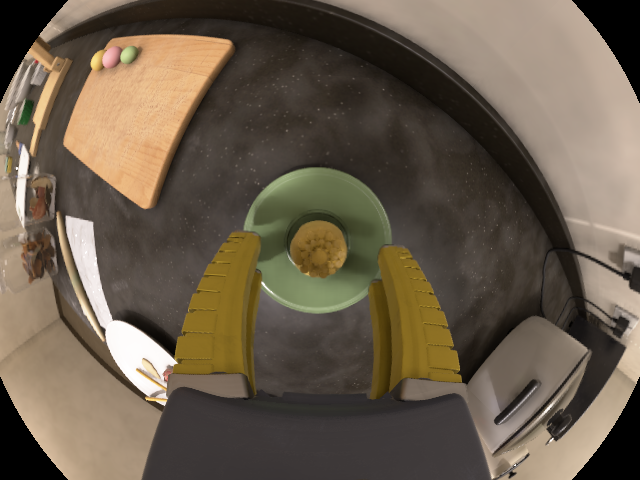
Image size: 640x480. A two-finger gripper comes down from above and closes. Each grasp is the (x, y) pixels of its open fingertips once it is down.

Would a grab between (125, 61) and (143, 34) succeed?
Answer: No

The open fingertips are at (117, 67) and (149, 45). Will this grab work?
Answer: Yes

